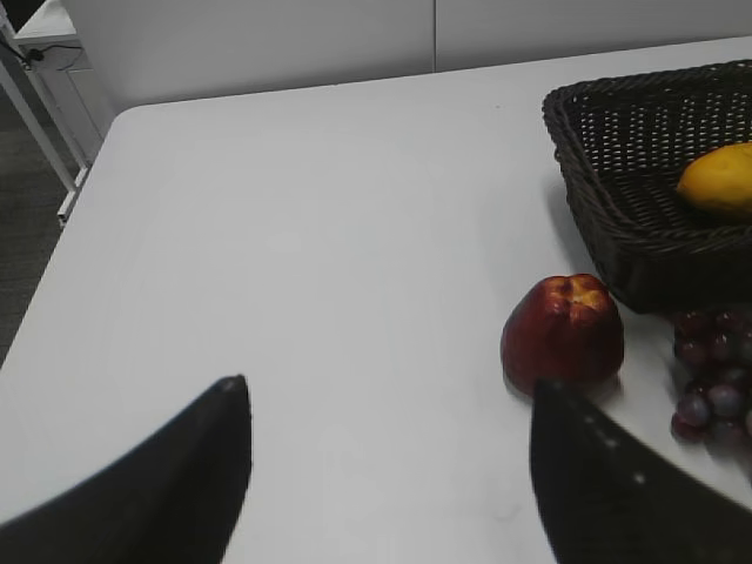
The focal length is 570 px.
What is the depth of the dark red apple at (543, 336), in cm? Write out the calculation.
Real span ~ 7.8 cm
Opposite edges: (500, 344), (622, 323)
Span in the image = sqrt((622 - 500)**2 + (344 - 323)**2) = 124 px
Distance = focal length * real span / span in the image = 570 * 7.8 / 124 = 35.9 cm
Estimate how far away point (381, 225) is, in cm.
52.0
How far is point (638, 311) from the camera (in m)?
0.43
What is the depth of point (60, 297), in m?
0.49
